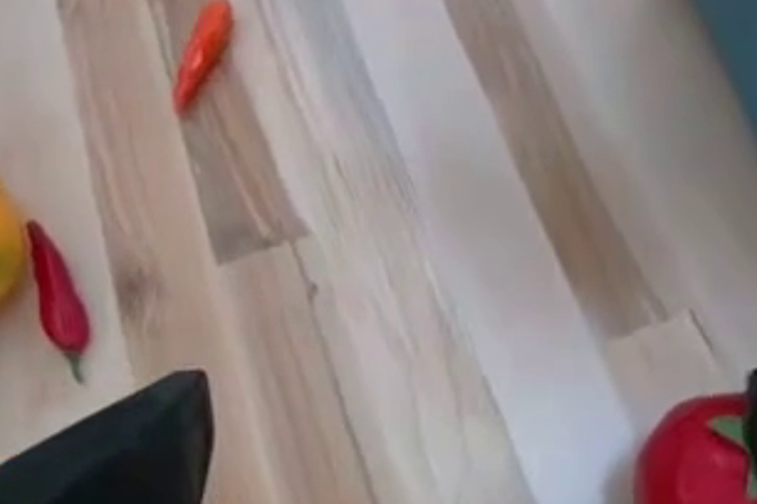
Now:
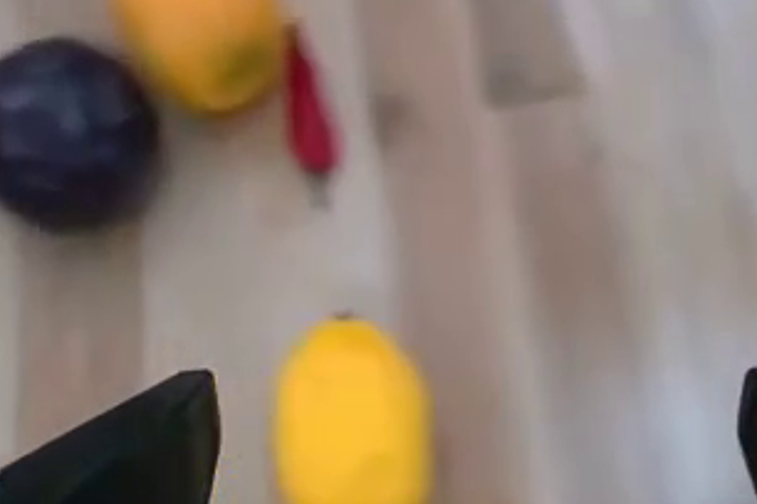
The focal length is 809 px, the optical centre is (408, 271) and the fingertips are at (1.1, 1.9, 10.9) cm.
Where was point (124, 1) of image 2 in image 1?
out of view
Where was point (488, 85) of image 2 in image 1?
[214, 242]
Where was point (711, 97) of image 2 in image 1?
[409, 220]
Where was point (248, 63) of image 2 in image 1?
out of view
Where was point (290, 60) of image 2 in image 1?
[34, 256]
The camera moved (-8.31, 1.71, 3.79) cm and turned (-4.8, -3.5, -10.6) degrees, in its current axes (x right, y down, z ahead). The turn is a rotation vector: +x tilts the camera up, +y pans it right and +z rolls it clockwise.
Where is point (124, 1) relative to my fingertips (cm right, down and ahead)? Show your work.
Match in image 1: out of view, so can't triangulate
Depth: about 26.6 cm
Right of the camera = (x - centre x) * depth / focal length = (124 - 408) * 26.6 / 809 = -9.3 cm
Down from the camera = (y - centre y) * depth / focal length = (1 - 271) * 26.6 / 809 = -8.9 cm
From the fingertips = (right, down, depth) - fingertips = (-9.3, -8.9, 26.6) - (1.1, 1.9, 10.9) = (-10.4, -10.8, 15.7) cm
If I closed now, would that point be between the fingertips? no
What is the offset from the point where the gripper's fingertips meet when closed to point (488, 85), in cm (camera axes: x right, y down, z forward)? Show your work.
Match in image 1: (214, 242)
Lens distortion: small
Corrected for the turn = (214, 242) rotated by (4.8, 3.5, 10.6) degrees = (279, 144)
Shift in x = 279 - 488 = -209 px
Pixels from centre = 279 - 408 = -129 px
Depth = (focal length * move right - pixels from centre * move ahead) / shift = (809 * (-8.31) - (-129) * 3.79) / (-209) = (-6722.79 - (-488.91)) / (-209) = -6233.88 / (-209) = 29.8 cm
Right of the camera = (x - centre x) * depth / focal length = (488 - 408) * 29.8 / 809 = 2.9 cm
Down from the camera = (y - centre y) * depth / focal length = (85 - 271) * 29.8 / 809 = -6.9 cm
From the fingertips = (right, down, depth) - fingertips = (2.9, -6.9, 29.8) - (1.1, 1.9, 10.9) = (1.8, -8.8, 18.9) cm
If I closed now, would that point be between the fingertips? no
